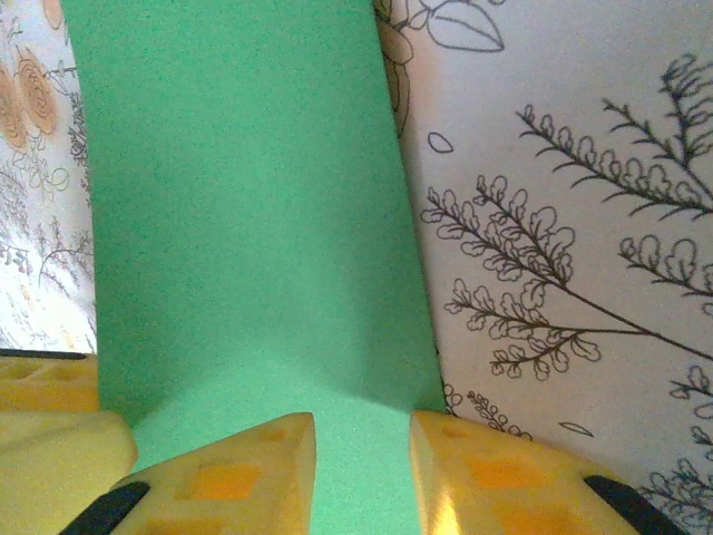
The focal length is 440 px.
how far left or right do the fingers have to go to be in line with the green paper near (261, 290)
2.5 centimeters left
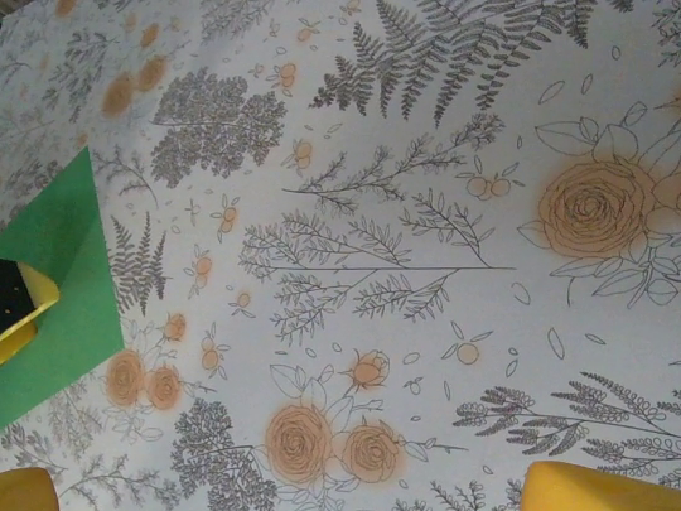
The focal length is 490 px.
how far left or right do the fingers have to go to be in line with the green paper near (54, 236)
19.9 centimeters left
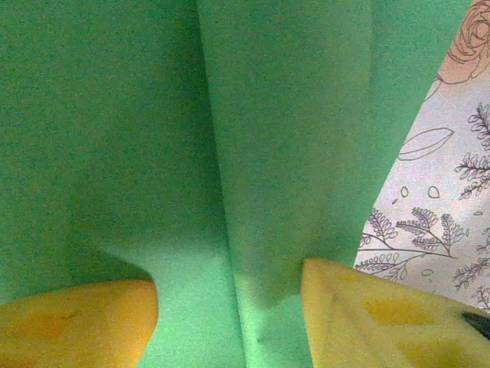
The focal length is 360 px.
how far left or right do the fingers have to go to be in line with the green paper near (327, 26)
2.2 centimeters right
